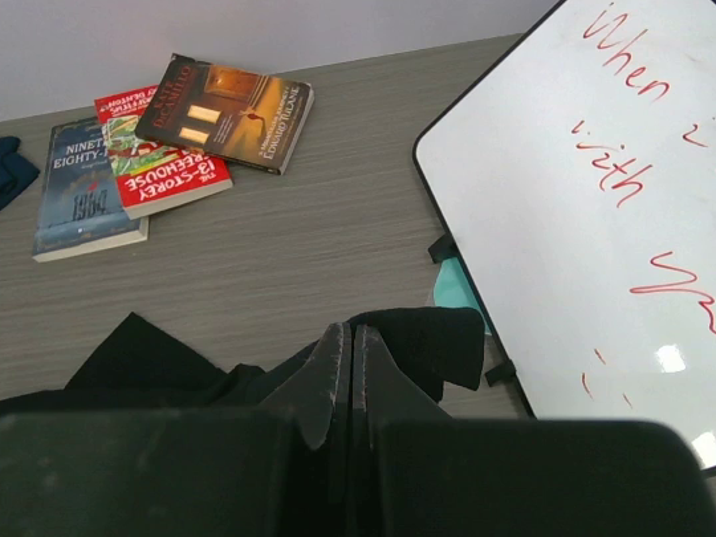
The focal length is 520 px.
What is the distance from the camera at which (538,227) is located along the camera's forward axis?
0.472 meters

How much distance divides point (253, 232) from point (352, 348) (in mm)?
513

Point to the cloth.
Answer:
[428, 340]

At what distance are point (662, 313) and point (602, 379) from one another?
0.228 ft

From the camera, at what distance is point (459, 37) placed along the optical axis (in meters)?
0.693

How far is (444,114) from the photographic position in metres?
0.573

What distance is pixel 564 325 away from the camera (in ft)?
1.452

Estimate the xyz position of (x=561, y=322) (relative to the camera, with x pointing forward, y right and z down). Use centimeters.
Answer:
(44.5, 17.6, 4.7)

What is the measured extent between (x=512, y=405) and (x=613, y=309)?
0.134 metres

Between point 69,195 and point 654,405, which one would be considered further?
point 69,195

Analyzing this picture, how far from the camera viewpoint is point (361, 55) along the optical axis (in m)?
0.709

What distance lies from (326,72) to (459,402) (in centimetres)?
47.4

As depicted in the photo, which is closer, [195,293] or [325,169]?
[195,293]

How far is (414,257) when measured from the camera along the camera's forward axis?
570mm

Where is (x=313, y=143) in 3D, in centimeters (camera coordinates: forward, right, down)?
(66.1, -5.6, -15.8)

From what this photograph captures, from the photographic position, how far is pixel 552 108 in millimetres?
480

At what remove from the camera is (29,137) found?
29.38 inches

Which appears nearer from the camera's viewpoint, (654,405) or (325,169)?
(654,405)
